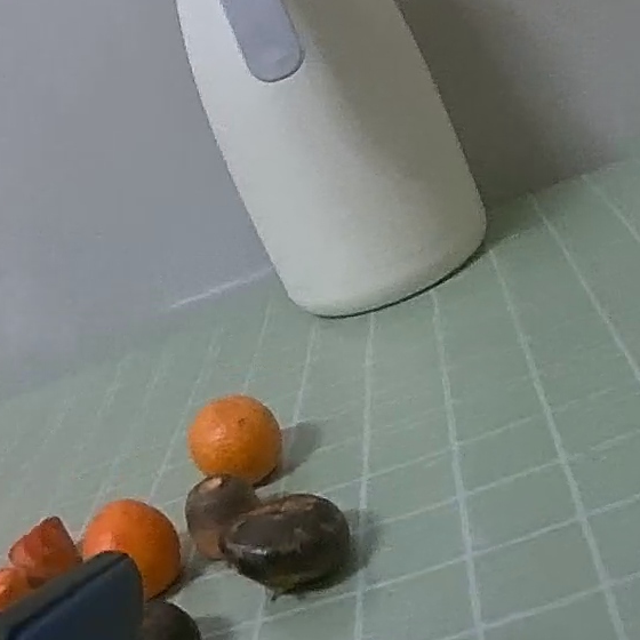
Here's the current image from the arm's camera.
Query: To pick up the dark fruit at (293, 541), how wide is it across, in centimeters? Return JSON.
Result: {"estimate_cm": 3.9}
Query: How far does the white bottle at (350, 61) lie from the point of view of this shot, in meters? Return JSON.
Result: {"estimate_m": 0.409}
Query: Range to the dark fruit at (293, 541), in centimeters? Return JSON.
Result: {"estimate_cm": 25.5}
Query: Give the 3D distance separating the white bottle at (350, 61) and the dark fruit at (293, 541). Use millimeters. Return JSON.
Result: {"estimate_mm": 258}
